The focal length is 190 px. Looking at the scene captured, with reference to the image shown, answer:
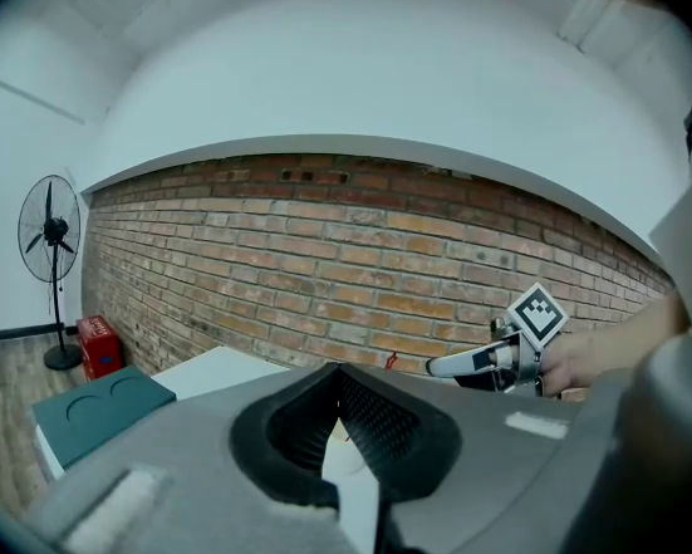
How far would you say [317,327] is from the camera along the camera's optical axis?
1.823 feet

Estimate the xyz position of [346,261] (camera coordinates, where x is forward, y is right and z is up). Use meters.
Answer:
(0.549, 0.000, 0.044)

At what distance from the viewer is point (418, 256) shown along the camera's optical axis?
1.722ft

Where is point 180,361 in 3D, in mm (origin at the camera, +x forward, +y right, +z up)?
(629, -730, -382)

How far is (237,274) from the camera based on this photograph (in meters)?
0.59

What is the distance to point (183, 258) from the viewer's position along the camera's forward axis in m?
0.62

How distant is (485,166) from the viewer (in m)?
0.40

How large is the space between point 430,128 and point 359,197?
0.27m

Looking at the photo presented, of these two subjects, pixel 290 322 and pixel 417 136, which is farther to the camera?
pixel 290 322

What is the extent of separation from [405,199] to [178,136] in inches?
34.65

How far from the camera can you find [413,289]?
1.725 ft

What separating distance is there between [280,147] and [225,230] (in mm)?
346

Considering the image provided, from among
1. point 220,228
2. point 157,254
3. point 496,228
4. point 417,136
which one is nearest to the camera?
point 417,136

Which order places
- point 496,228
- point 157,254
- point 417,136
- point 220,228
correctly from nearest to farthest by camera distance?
point 417,136 → point 496,228 → point 220,228 → point 157,254

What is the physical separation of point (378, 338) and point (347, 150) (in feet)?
1.80

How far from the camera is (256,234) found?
0.58 m

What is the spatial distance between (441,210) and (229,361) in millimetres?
798

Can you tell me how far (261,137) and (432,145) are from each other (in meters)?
0.46

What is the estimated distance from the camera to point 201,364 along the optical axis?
1.440 ft

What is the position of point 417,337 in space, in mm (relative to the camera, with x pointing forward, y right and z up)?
(526, 209, -175)

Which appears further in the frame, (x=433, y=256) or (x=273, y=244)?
(x=273, y=244)

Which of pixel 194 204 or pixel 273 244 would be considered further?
pixel 194 204

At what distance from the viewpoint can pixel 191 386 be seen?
343mm
